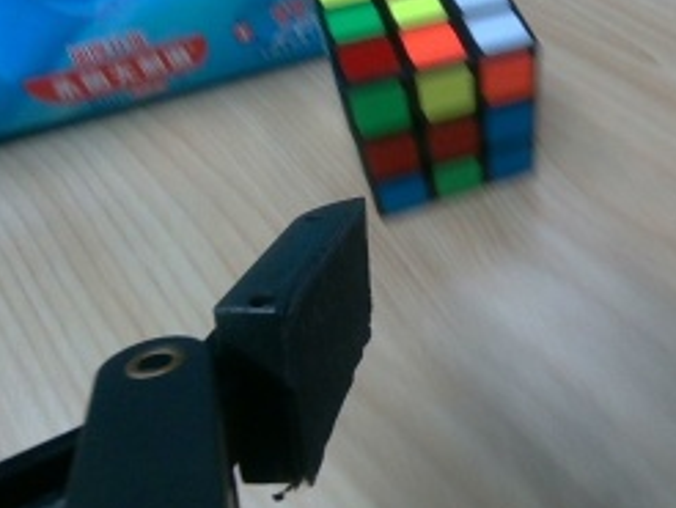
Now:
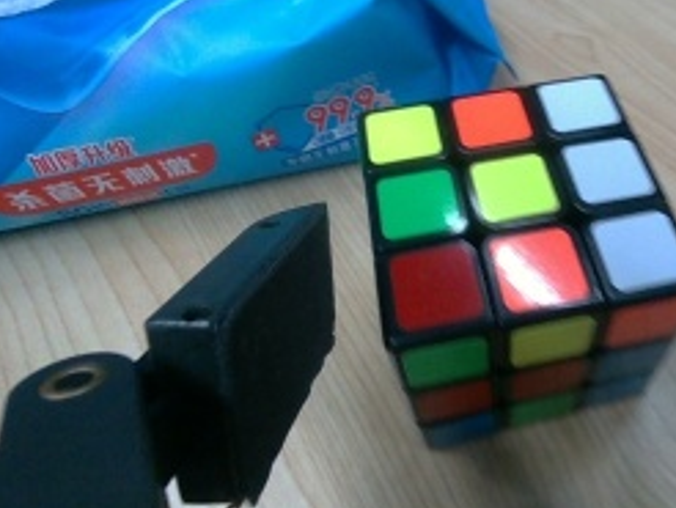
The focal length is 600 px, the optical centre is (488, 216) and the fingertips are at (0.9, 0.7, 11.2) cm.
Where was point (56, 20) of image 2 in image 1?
out of view
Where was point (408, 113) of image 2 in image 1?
out of view
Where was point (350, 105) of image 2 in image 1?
[305, 6]
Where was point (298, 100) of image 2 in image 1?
[265, 0]
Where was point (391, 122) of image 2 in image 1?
out of view
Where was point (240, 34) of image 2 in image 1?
out of view
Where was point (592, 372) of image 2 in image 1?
[483, 134]
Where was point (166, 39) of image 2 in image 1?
out of view
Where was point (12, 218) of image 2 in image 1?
[55, 107]
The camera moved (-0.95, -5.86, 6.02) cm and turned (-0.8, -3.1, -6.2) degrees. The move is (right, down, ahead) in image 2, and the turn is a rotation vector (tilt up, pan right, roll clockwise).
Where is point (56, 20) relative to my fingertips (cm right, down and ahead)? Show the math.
Same point in image 1: out of view, so can't triangulate
Estimated depth ≈ 14.3 cm
Right of the camera = (x − centre x) × depth ÷ focal length = (56 − 488) × 14.3 ÷ 600 = -10.3 cm
Down from the camera = (y − centre y) × depth ÷ focal length = (20 − 216) × 14.3 ÷ 600 = -4.7 cm
Offset = (right, down, depth) − fingertips = (-10.3, -4.7, 14.3) − (0.9, 0.7, 11.2) = (-11.2, -5.4, 3.1) cm
Between the fingers? no
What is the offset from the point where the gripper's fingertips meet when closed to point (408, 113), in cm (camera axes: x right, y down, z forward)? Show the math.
Same point in image 1: out of view, so can't triangulate
Estimated depth ≈ 12.4 cm
Right of the camera = (x − centre x) × depth ÷ focal length = (408 − 488) × 12.4 ÷ 600 = -1.7 cm
Down from the camera = (y − centre y) × depth ÷ focal length = (113 − 216) × 12.4 ÷ 600 = -2.1 cm
Offset = (right, down, depth) − fingertips = (-1.7, -2.1, 12.4) − (0.9, 0.7, 11.2) = (-2.6, -2.8, 1.2) cm
Between the fingers? no
